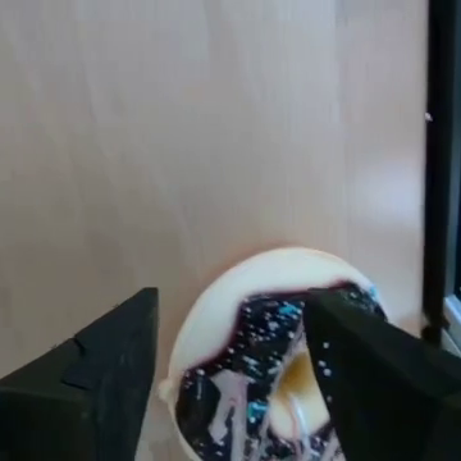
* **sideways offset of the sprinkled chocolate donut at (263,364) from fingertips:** 1.1cm right
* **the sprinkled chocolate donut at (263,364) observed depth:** 11.1cm
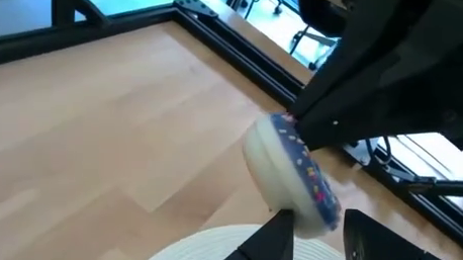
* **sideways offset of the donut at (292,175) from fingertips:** 0.6cm left
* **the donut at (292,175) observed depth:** 10.8cm
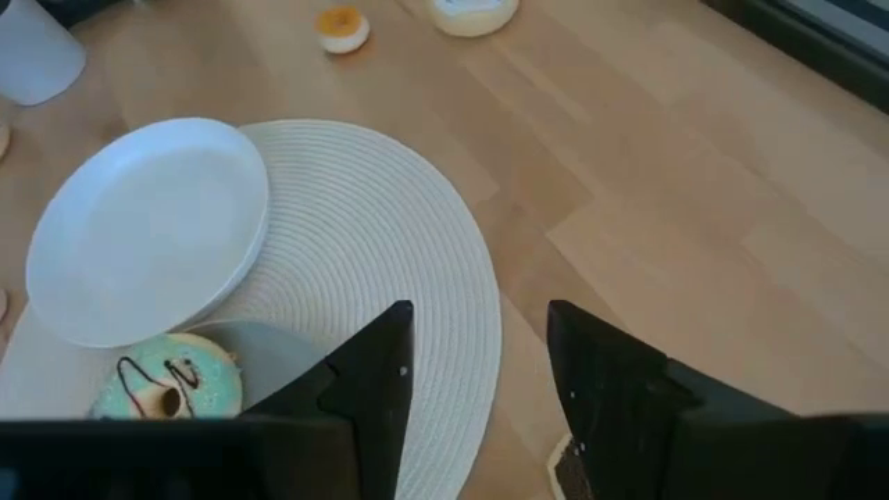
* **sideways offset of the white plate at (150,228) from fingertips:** 25.0cm left
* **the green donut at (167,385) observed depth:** 26.9cm
